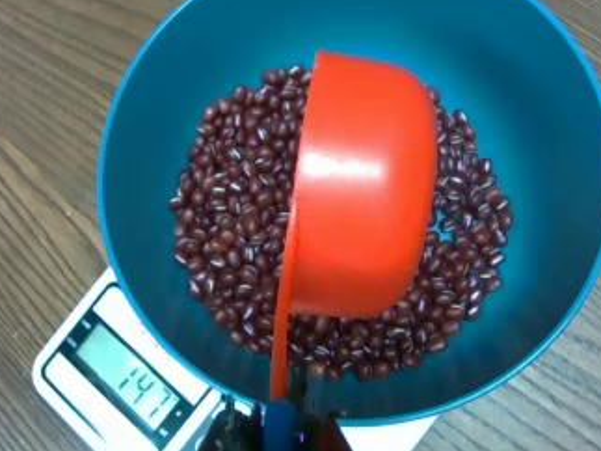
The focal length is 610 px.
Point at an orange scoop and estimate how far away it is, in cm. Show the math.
Location: (367, 135)
Endpoints: (289, 223), (420, 242)
Size in pixels = √((420 - 289)² + (242 - 223)²) = 132 px
Physical size ≈ 2.8 cm
Distance from the camera = focal length · physical size / size in pixels = 610 · 2.8 / 132 = 12.9 cm
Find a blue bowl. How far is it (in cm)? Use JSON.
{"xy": [393, 0], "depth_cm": 23.6}
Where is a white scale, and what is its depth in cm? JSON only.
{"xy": [127, 396], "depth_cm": 27.0}
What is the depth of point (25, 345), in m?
0.297
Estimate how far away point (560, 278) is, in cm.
19.4
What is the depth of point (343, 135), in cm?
12.2
